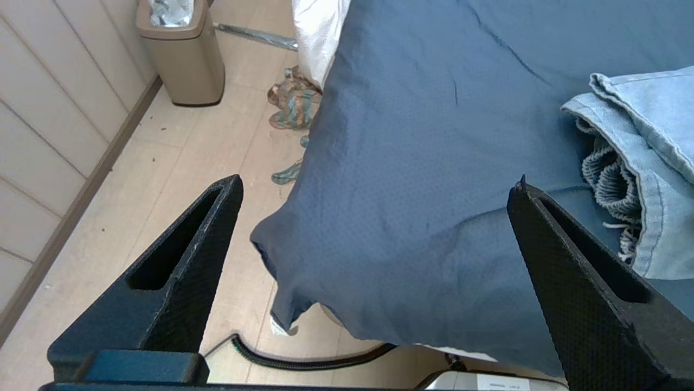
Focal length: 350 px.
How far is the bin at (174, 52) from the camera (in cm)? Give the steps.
Physical size ≈ 19.6 cm
Edge pixels: (152, 58), (217, 42)
Size in the image = √((217 − 152)² + (58 − 42)²) = 67 px
Distance = focal length × physical size ÷ size in the image = 350 × 19.6 ÷ 67 = 102.4 cm
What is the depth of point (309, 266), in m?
0.39
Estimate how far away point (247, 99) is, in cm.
125.6
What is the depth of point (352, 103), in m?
0.45
